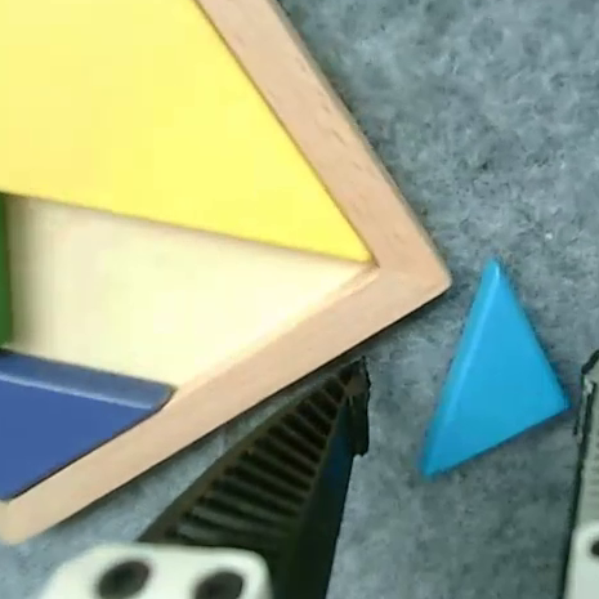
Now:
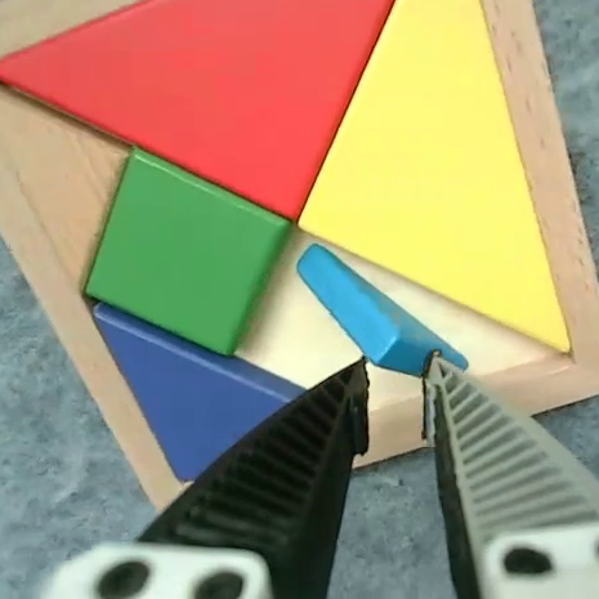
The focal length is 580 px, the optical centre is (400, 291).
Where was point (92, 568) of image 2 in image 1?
on the gripper
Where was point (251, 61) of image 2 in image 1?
out of view
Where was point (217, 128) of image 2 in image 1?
out of view
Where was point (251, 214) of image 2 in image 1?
out of view
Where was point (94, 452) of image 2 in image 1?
out of view
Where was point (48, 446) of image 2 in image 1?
out of view
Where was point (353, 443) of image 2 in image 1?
on the gripper
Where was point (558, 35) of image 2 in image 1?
out of view
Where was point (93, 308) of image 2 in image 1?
out of view
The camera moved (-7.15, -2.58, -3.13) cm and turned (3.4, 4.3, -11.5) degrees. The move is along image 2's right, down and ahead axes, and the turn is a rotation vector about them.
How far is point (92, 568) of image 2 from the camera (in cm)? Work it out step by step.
Match in image 1: it moves with the camera, so can't triangulate
Depth ~ 7.2 cm
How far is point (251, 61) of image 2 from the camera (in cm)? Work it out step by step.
Match in image 1: out of view, so can't triangulate
Depth ~ 11.5 cm
